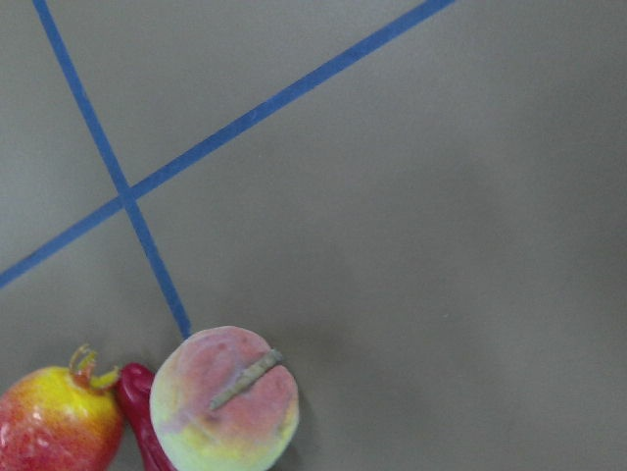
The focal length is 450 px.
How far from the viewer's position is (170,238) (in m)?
0.31

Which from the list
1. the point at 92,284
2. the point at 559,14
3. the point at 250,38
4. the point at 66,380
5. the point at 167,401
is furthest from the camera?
the point at 92,284

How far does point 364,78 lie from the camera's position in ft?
0.91

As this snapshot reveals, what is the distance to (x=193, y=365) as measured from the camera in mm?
235

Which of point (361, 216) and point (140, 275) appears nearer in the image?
point (361, 216)

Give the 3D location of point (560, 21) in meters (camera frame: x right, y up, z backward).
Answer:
(0.138, 0.119, -0.251)

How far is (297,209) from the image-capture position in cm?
28.7

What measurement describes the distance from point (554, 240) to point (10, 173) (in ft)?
1.25

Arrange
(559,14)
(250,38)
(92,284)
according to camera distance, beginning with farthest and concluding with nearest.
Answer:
(92,284) > (250,38) > (559,14)

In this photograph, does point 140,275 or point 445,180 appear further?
point 140,275

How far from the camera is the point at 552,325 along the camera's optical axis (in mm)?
249

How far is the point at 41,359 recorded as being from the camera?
0.33 metres

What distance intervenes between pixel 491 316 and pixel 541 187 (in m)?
0.08

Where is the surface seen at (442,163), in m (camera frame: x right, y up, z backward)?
(0.075, 0.041, -0.266)

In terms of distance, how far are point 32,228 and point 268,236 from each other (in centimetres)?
18.8

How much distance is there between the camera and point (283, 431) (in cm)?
24.2

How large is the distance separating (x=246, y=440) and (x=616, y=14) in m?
0.30

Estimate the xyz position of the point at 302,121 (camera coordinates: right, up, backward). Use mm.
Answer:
(-7, 72, -288)

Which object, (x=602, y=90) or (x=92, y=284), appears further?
(x=92, y=284)

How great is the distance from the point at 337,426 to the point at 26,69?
0.34 meters

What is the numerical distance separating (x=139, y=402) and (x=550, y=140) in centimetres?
29.1

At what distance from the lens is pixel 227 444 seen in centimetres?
22.6

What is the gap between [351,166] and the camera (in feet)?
0.92
